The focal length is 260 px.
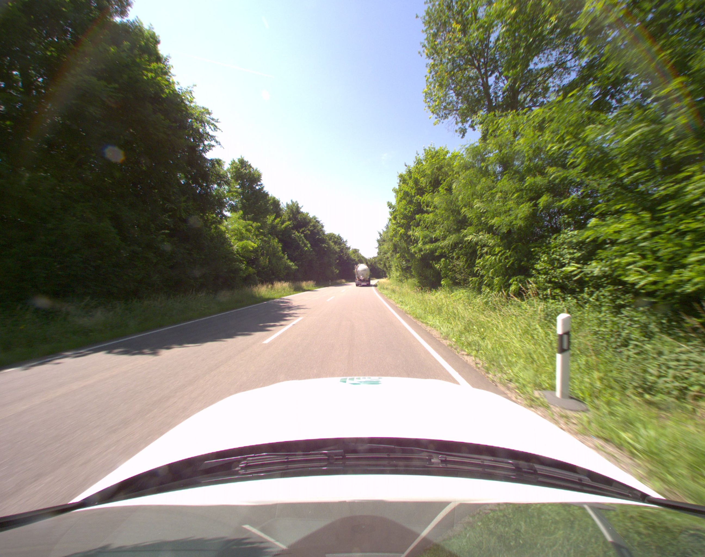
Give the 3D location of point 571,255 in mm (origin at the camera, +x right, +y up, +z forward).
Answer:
(5670, 563, 7005)

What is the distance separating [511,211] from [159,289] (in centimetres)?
1733

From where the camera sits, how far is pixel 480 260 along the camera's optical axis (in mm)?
10472

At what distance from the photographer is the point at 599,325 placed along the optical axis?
19.7 ft

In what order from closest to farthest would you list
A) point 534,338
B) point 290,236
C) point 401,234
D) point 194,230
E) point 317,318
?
1. point 534,338
2. point 317,318
3. point 194,230
4. point 401,234
5. point 290,236

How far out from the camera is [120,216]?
12.4m

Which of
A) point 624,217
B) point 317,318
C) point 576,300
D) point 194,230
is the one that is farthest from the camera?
point 194,230

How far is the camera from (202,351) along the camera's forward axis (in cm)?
565

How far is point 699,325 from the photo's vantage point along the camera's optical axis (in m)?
4.51

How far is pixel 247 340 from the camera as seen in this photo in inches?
263

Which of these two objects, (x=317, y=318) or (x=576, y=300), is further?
(x=317, y=318)

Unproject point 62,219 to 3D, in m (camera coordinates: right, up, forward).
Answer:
(-10.56, 2.02, 9.44)

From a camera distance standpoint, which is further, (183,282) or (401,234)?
(401,234)

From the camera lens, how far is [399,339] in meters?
6.53

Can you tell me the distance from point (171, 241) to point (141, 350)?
34.6ft

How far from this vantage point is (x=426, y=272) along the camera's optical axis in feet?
74.1

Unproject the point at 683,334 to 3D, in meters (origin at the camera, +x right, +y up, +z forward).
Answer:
(5.60, -0.98, 4.53)

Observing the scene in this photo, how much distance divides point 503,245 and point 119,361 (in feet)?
37.4

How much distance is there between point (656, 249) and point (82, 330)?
13368 mm

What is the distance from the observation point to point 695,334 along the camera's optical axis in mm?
4517

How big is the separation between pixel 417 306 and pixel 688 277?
388 inches

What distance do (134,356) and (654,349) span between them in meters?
9.74

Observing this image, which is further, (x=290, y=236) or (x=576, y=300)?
(x=290, y=236)
